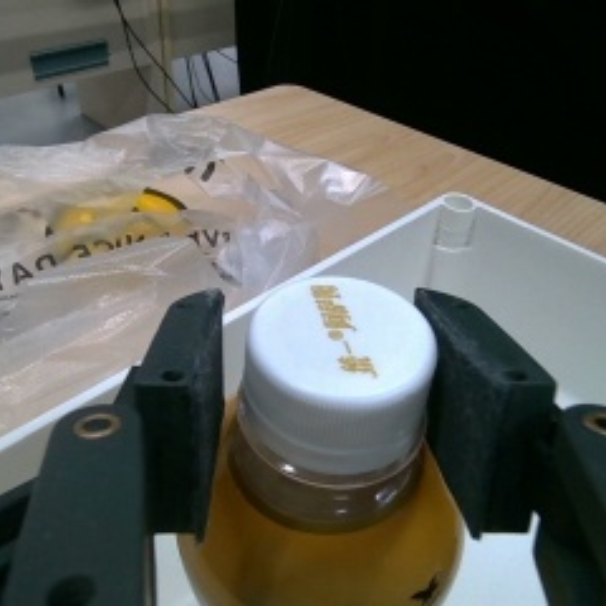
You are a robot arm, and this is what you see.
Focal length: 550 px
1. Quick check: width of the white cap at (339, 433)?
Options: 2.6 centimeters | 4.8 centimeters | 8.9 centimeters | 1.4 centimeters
2.6 centimeters
